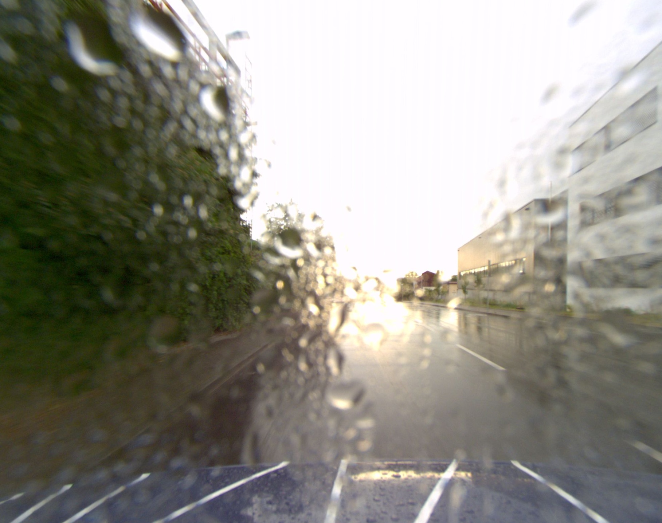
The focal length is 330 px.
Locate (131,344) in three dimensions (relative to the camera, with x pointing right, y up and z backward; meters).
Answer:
(-3.49, -1.47, -5.86)

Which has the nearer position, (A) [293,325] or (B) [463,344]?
(B) [463,344]

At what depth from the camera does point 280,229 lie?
119ft

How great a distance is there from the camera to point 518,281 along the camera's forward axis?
29355 millimetres

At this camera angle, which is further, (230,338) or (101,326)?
(230,338)

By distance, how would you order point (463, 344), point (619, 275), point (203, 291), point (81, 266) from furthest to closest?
point (619, 275), point (463, 344), point (203, 291), point (81, 266)

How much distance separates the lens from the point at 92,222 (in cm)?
436

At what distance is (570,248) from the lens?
71.6ft

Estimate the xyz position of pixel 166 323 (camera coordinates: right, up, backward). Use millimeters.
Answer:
(-3848, -1490, -7849)

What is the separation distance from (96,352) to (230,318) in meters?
5.46

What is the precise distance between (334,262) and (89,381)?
123 ft

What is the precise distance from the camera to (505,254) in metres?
33.9

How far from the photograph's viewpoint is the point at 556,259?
24983 mm

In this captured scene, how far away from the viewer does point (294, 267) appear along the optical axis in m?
23.9

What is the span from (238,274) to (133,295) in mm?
4743

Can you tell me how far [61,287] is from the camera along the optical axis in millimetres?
5069

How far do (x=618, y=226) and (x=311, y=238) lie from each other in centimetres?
2518

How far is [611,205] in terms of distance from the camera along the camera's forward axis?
1803cm

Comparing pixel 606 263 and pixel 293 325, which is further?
pixel 606 263

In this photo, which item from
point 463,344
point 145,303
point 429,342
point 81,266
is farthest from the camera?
point 429,342

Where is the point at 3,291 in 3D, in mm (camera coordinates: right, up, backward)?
(-3768, -364, -3985)

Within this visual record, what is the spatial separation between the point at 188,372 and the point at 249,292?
6.01m

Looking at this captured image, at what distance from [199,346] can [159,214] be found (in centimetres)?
474
